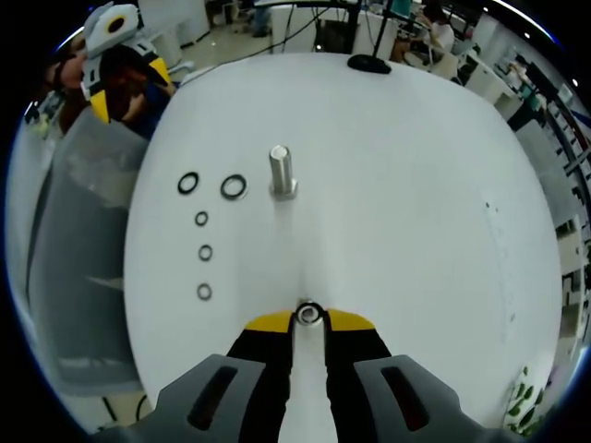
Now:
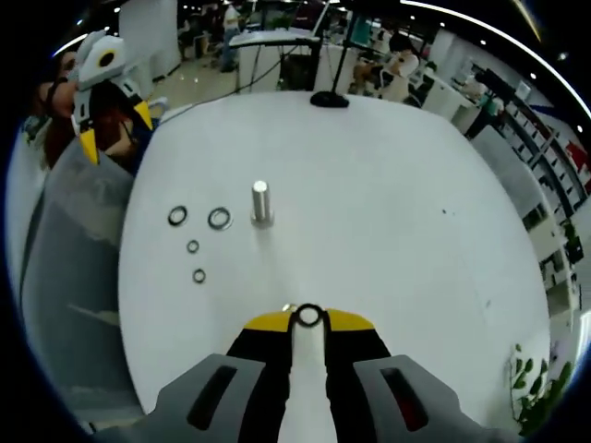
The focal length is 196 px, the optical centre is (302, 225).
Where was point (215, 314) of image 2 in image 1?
[220, 296]
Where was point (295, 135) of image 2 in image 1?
[329, 97]
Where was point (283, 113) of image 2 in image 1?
[316, 73]
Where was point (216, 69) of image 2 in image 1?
[248, 34]
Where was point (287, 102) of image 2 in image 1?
[321, 64]
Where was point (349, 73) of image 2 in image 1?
[390, 42]
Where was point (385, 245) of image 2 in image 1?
[421, 235]
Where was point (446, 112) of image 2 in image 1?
[489, 97]
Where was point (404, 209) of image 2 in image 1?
[445, 196]
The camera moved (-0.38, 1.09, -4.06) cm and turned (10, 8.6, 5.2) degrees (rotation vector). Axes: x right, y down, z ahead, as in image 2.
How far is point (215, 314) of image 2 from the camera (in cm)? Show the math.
Same point in image 1: (220, 296)
Lens distortion: too large to triangulate
Depth: about 19.4 cm
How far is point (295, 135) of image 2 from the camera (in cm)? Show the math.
Same point in image 1: (329, 97)
Lens distortion: too large to triangulate
Depth: about 36.9 cm
